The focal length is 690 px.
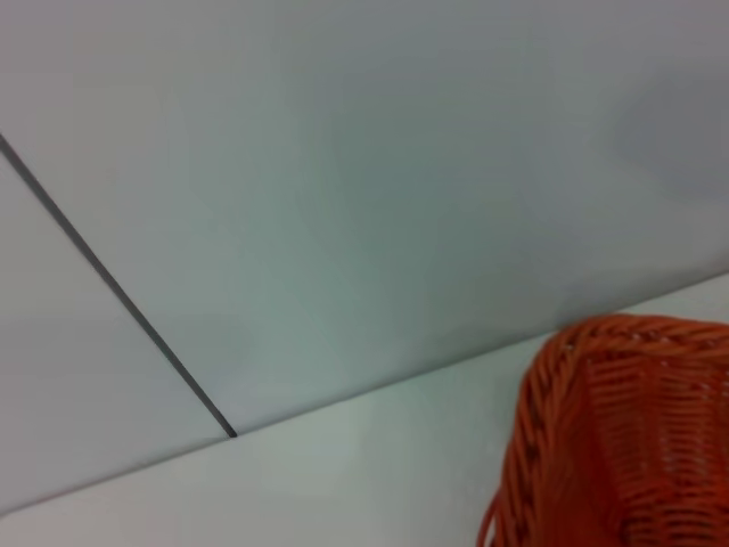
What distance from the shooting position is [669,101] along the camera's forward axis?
293 mm

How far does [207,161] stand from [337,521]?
192 mm

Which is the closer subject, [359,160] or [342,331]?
[359,160]

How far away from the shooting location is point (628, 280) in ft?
1.25

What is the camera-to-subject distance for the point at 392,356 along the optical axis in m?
0.39

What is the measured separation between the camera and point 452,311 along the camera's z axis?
369 millimetres

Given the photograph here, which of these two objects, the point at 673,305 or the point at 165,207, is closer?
the point at 165,207

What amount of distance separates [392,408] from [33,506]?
0.688 feet

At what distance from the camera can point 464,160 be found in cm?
29.6

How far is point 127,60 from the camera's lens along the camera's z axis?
0.758ft

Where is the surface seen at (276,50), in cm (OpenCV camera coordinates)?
(-2.8, -7.8, 24.1)

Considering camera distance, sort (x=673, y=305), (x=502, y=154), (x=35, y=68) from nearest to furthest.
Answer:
(x=35, y=68), (x=502, y=154), (x=673, y=305)

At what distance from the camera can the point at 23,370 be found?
12.82 inches

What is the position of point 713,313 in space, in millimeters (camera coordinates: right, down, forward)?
(188, 20, 370)

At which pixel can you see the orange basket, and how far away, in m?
[639, 445], 0.333 m

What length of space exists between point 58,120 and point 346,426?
0.22 meters

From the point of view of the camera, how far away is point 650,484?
0.32m

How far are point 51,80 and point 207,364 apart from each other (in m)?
0.17
